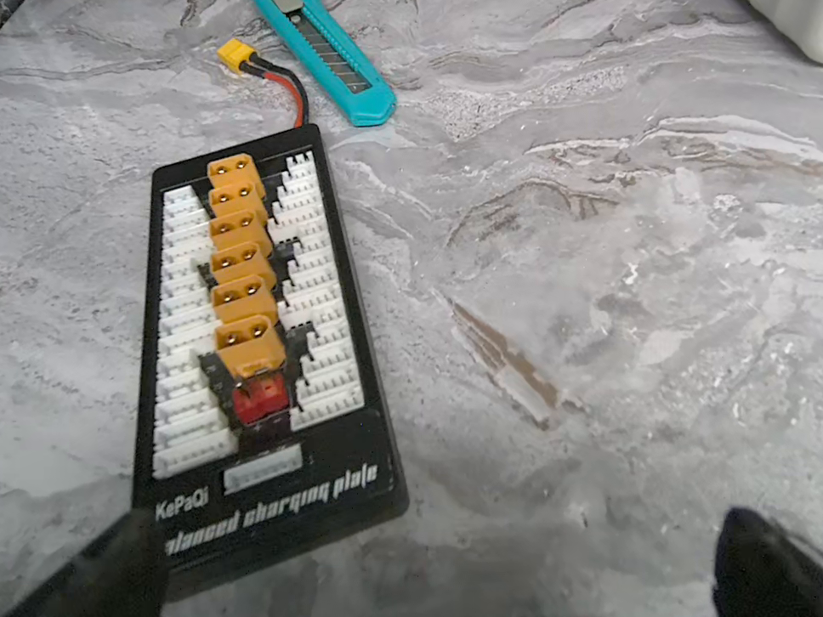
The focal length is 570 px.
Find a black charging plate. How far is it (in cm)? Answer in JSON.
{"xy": [225, 534], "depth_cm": 13.9}
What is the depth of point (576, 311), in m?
0.19
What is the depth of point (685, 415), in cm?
16.3
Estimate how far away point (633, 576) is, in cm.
13.9
